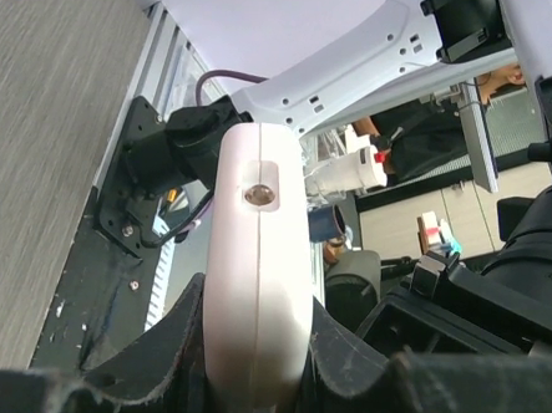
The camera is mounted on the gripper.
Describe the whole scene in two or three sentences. A smooth, whitish object with a seam down its middle is held upright in the frame between dark gripper fingers. Behind it are a white and black robot arm, a metal frame and a grey wood-grain surface on the left. The view is tilted, and someone in dark clothing, pale cabinets and assorted items can be seen in the background on the right.
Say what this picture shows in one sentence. A black gripper holds a long, rounded, pale plastic object with a small oval recess near its end, in a room with robot equipment.
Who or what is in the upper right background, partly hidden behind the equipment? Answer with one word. Person
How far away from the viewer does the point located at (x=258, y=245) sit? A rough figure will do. Close to 8 centimeters.
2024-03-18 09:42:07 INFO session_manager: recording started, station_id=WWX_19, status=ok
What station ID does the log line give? WWX_19
